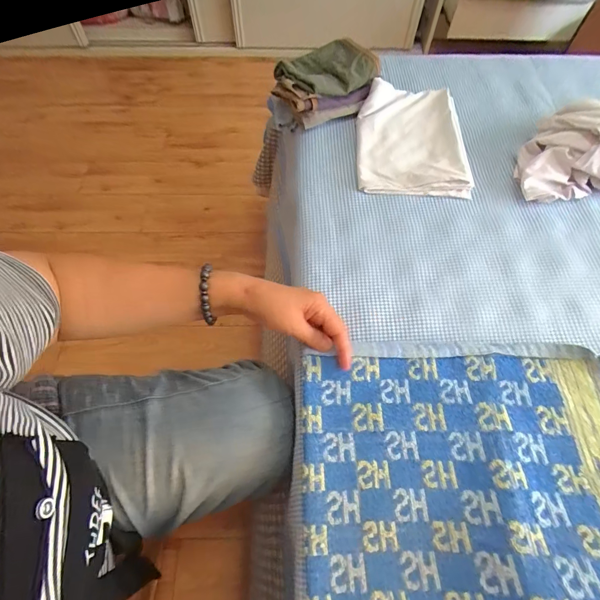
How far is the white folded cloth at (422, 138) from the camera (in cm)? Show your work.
Opposite edges: (380, 77), (380, 194)
Real size ≈ 18.0 cm
Apparent size = 194 − 77 = 117 px
Focal length ≈ 350 px
Distance from the camera = focal length × real size / apparent size = 350 × 18.0 / 117 = 53.8 cm
